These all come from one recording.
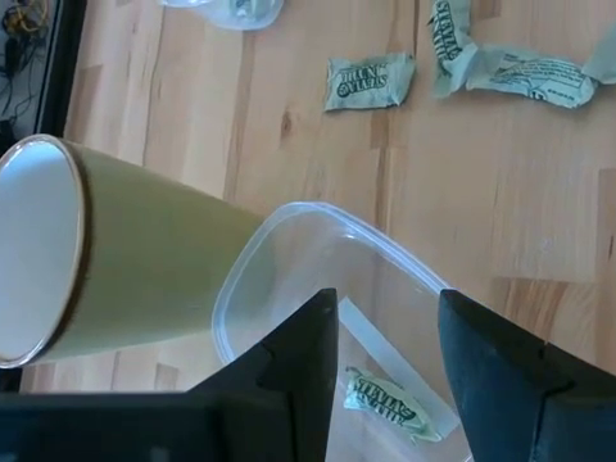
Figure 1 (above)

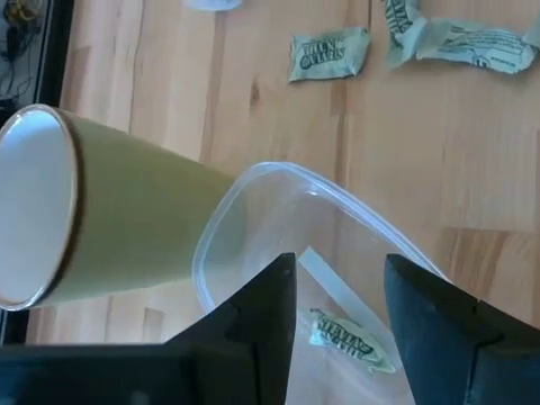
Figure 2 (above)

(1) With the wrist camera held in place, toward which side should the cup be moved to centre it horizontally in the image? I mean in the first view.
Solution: Right.
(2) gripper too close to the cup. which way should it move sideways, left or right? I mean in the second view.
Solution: Right.
